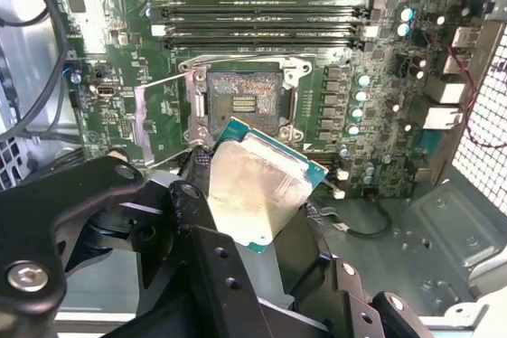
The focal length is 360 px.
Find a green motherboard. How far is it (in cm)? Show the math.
Location: (327, 76)
Edges: (70, 98), (427, 98)
Span in pixels = 427 - 70 = 357 px
Real span ≈ 28.4 cm
Distance = focal length × real span / span in pixels = 360 × 28.4 / 357 = 28.6 cm
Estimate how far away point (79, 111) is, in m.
0.30
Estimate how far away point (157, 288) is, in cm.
9.7
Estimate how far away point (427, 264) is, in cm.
26.0
